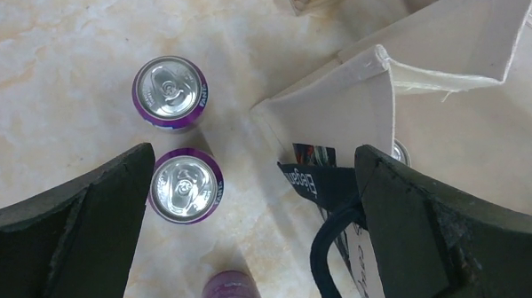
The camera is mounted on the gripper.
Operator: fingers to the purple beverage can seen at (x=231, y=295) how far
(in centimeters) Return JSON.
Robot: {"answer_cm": 22.4}
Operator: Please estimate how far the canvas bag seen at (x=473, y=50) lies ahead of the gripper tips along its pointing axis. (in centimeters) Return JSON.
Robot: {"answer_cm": 7.1}
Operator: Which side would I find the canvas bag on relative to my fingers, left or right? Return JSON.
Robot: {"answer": "right"}
